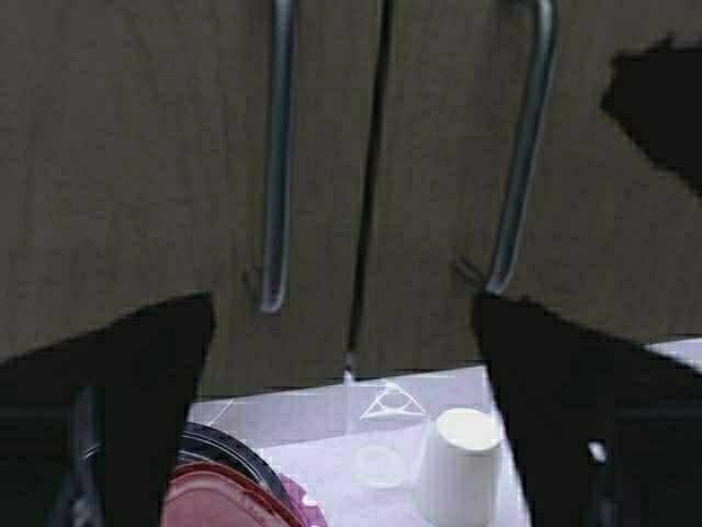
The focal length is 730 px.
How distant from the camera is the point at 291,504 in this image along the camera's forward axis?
1.918 ft

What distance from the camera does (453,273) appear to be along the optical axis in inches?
10.73

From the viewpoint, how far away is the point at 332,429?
2.154 feet

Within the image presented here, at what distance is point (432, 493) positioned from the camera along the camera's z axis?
57.3cm
